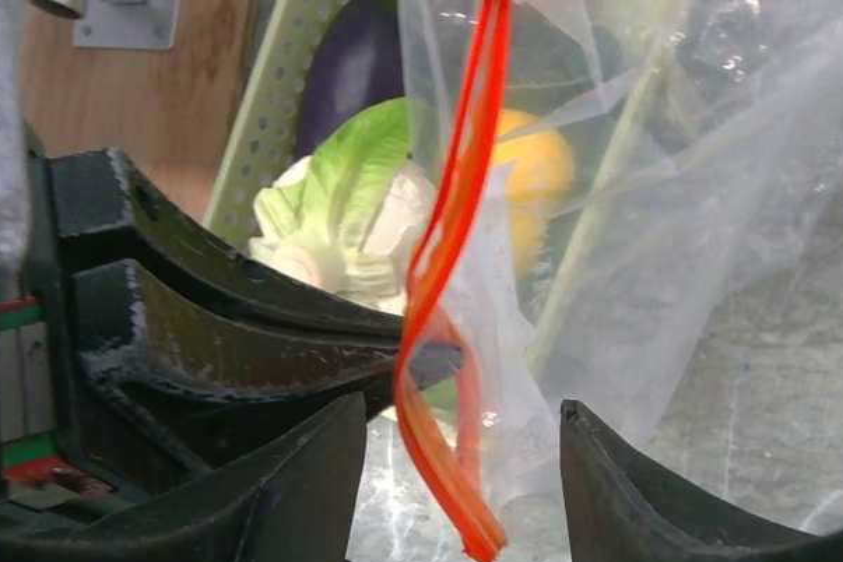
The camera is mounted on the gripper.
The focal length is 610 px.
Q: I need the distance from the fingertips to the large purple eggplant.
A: Roughly 9.8 inches.
